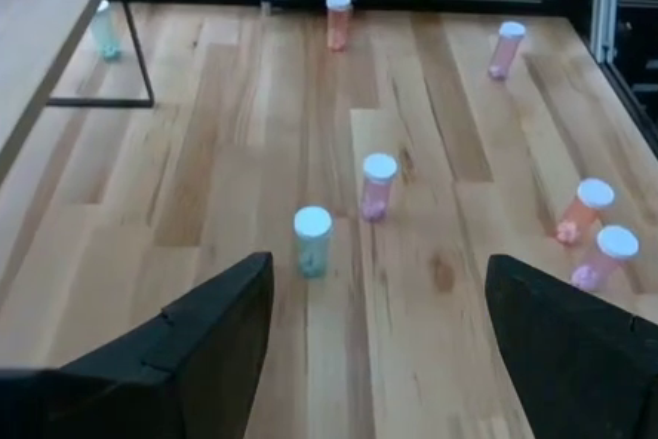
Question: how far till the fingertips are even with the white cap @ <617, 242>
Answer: 214 mm

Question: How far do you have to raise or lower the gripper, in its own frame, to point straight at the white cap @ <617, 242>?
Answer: 94 mm down

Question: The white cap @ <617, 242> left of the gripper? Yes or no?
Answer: No

